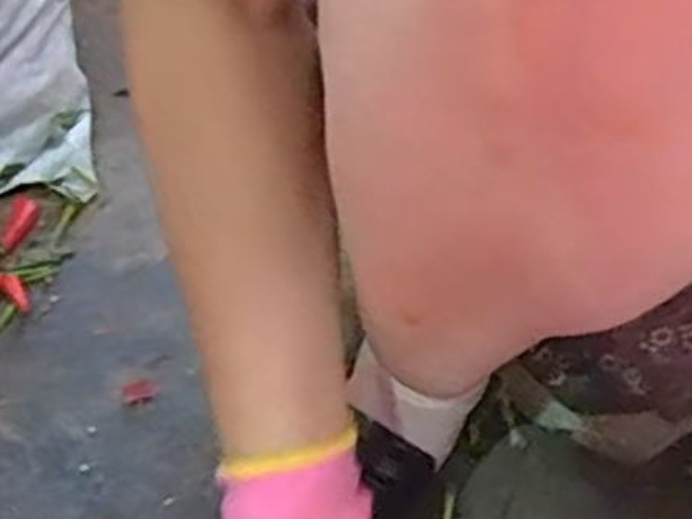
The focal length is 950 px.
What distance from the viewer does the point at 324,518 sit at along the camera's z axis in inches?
14.46

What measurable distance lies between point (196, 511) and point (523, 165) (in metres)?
0.367

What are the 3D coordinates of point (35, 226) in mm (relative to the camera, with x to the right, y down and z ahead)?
(-214, -22, 640)

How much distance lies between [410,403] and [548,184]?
248 mm

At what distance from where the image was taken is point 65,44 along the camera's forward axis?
0.704m

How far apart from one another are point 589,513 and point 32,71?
46.9cm

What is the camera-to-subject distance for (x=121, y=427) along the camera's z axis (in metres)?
0.556

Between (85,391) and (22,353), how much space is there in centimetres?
5.0

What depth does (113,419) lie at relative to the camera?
1.831 ft

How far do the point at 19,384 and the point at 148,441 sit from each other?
3.54 inches

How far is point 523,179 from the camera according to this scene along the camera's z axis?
23.2cm

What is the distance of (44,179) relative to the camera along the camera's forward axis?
0.662 metres

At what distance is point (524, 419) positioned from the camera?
0.577 meters

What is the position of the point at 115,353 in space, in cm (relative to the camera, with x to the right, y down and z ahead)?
(-14.6, 5.9, 58.5)

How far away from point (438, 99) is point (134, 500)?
1.268 feet

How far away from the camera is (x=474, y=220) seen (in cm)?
26.3

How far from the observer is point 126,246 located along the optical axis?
0.643m

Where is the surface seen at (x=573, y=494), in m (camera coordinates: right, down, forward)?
(0.133, 0.139, 0.561)
